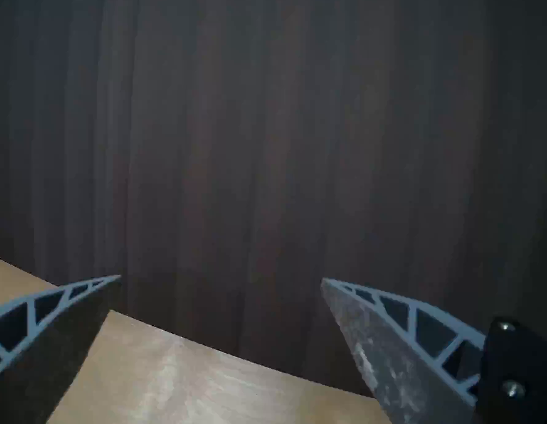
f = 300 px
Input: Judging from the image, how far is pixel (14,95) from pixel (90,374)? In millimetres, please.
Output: 1399 mm.
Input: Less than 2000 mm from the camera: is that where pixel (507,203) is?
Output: Yes.
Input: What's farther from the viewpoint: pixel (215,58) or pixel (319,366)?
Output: Pixel (319,366).
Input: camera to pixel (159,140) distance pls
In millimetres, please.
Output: 926 mm.
